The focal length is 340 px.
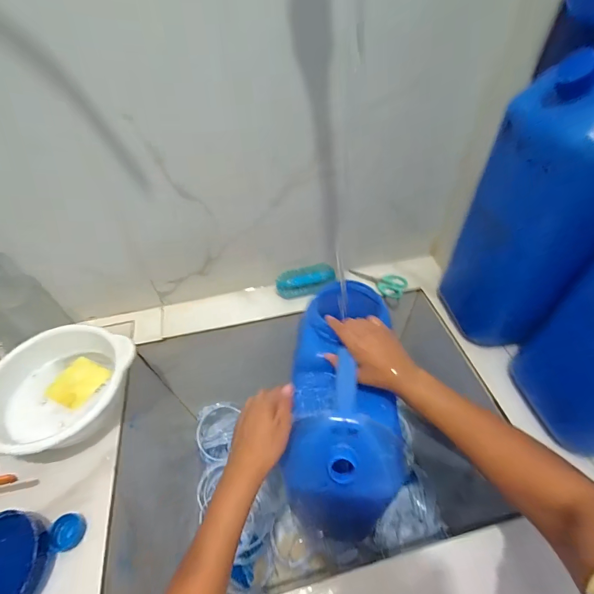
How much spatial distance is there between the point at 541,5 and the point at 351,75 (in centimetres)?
24.8

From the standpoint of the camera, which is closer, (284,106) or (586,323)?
(586,323)

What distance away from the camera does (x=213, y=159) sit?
518mm

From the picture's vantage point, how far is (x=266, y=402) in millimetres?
422

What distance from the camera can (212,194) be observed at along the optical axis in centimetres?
55.0

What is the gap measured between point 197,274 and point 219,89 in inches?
12.52

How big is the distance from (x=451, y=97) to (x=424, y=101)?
0.132 ft

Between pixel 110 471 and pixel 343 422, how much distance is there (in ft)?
1.148

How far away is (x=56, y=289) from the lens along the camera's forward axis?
619mm

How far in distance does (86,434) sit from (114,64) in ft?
1.770

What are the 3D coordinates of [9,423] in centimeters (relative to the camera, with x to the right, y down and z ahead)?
(-42.6, 18.7, 50.3)

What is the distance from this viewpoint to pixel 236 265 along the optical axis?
65.2cm

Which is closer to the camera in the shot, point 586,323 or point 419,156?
point 586,323

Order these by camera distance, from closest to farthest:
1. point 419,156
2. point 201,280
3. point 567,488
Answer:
point 567,488 < point 419,156 < point 201,280

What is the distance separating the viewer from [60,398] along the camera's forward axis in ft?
1.743

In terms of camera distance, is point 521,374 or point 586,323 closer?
point 586,323

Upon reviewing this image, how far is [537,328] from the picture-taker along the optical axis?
1.612 ft

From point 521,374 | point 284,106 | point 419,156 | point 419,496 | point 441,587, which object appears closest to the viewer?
point 441,587

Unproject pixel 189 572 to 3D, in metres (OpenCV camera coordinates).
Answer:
(-0.098, 0.250, 0.308)

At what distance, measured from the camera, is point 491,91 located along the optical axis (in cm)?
49.1

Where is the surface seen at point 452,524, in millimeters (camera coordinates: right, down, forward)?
(347, 506, 755)

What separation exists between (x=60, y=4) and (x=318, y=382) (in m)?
0.550

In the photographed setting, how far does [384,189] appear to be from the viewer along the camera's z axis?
64.0 centimetres
